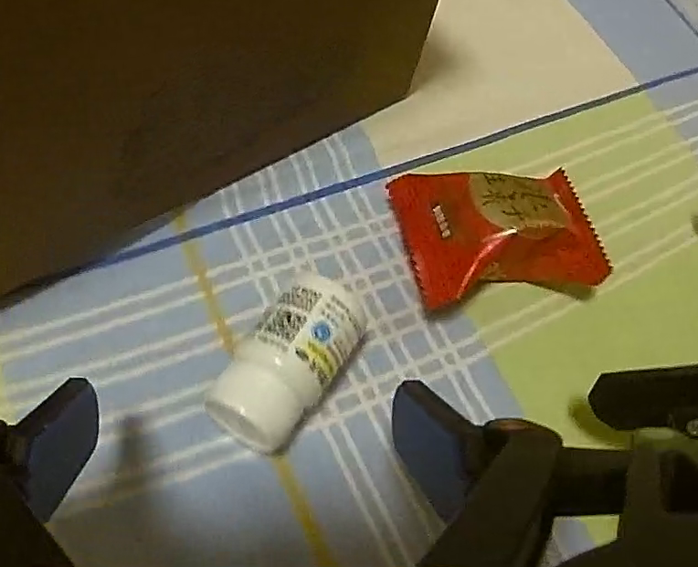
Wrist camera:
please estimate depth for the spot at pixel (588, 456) The depth is 0.095 m.
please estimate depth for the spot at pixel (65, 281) The depth is 0.200 m.
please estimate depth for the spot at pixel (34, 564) The depth is 0.063 m.
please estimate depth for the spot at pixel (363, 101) The depth is 0.237 m.
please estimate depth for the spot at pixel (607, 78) The depth is 0.286 m.
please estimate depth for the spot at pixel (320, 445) The depth is 0.190 m.
